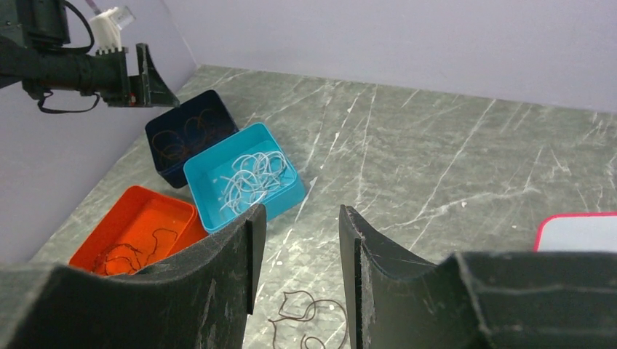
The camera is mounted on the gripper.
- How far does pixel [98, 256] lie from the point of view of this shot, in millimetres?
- 593 mm or so.
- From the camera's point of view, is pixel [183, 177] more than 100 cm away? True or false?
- false
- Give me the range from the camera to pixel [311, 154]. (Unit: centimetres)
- Around 63.9 cm.
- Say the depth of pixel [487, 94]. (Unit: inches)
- 24.5 in.
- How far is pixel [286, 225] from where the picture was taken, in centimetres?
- Depth: 55.9 cm.
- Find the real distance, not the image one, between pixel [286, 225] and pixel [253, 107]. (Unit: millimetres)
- ~340 mm
